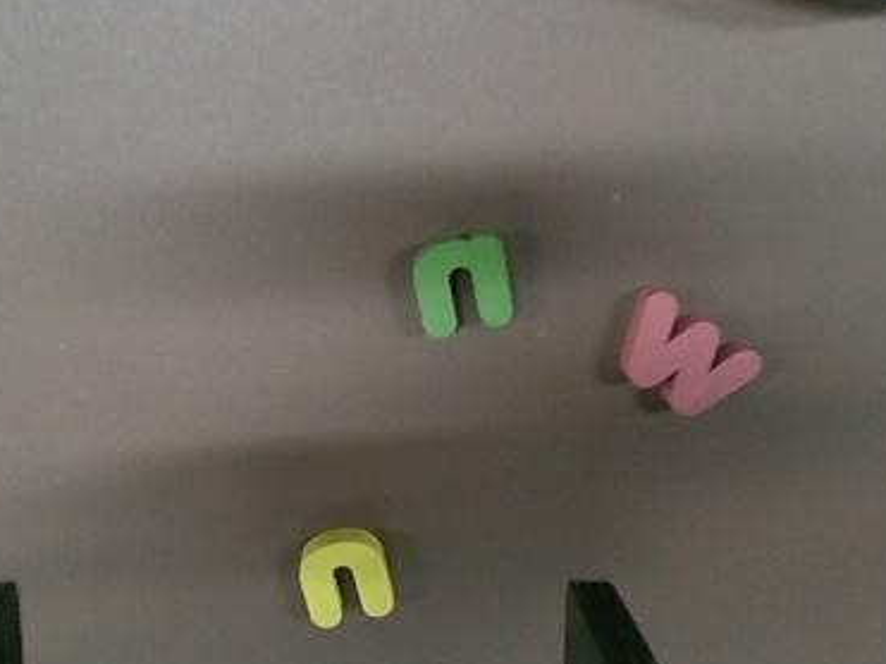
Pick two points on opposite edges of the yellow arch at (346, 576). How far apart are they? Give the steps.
True size: about 2.3 cm
Edges: (303, 587), (386, 566)
Size in the image = sqrt((386 - 303)^2 + (587 - 566)^2) = 86 px
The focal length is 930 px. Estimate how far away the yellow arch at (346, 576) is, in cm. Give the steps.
Distance from the camera = focal length * true size / size in the image = 930 * 2.3 / 86 = 24.9 cm
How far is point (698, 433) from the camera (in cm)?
24.8
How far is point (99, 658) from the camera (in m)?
0.260
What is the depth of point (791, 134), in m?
0.232
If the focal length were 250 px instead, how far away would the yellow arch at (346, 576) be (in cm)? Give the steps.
Distance from the camera = focal length * true size / size in the image = 250 * 2.3 / 86 = 6.7 cm
